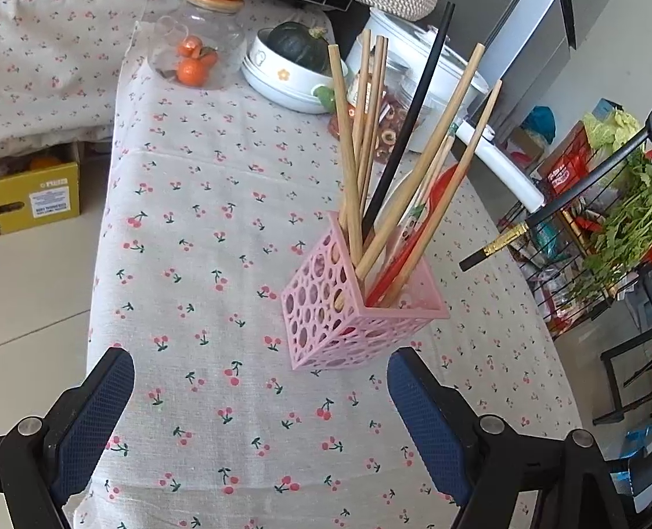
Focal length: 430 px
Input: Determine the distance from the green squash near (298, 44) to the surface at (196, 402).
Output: 45.9 centimeters
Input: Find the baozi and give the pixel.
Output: I can't tell, because I don't see any baozi.
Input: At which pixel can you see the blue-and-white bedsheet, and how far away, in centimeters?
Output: I'd need a view that shows the blue-and-white bedsheet, and this one doesn't.
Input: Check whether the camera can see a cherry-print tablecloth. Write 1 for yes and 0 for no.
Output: 1
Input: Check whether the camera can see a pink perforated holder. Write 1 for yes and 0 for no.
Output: 1
